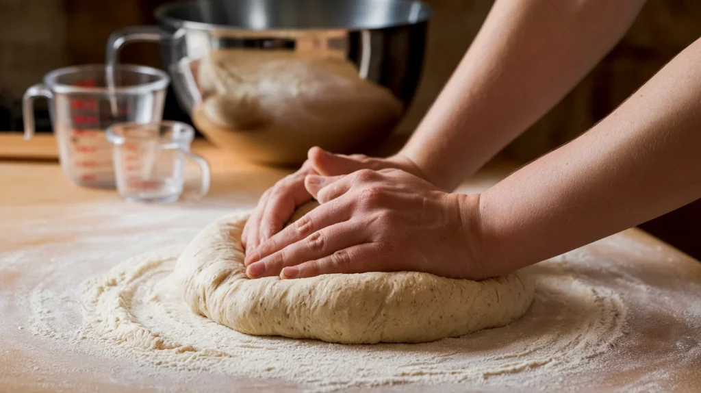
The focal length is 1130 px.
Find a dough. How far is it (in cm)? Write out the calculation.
Position in the image: (339, 298)
Endpoints: (176, 278), (521, 314)
Size in the image = √((521 - 176)² + (314 - 278)²) = 347 px
Real size ≈ 26.2 cm
Depth = focal length · real size / size in the image = 1130 · 26.2 / 347 = 85.3 cm
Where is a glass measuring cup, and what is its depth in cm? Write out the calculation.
Position in the image: (95, 113)
Endpoints: (25, 137), (159, 70)
Size in the image = √((159 - 25)² + (137 - 70)²) = 150 px
Real size ≈ 16.2 cm
Depth = focal length · real size / size in the image = 1130 · 16.2 / 150 = 122.0 cm
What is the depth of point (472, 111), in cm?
100.8
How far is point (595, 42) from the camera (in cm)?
101.2
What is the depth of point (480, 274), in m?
0.883
